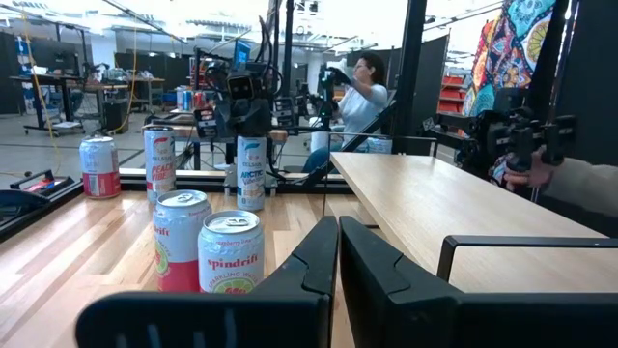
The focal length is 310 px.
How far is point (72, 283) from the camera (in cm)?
39.3
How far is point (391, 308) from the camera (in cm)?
5.7
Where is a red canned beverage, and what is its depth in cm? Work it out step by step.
Location: (98, 148)
Endpoints: (96, 136), (103, 198)
Span in the image = sqrt((103 - 96)^2 + (198 - 136)^2) = 62 px
Real span: about 12.8 cm
Distance = focal length * real span / span in the image = 310 * 12.8 / 62 = 64.0 cm
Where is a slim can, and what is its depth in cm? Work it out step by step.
Location: (252, 145)
Endpoints: (236, 172), (263, 173)
Span in the image = sqrt((263 - 236)^2 + (173 - 172)^2) = 27 px
Real span: about 5.4 cm
Distance = focal length * real span / span in the image = 310 * 5.4 / 27 = 62.0 cm
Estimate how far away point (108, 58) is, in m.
4.513
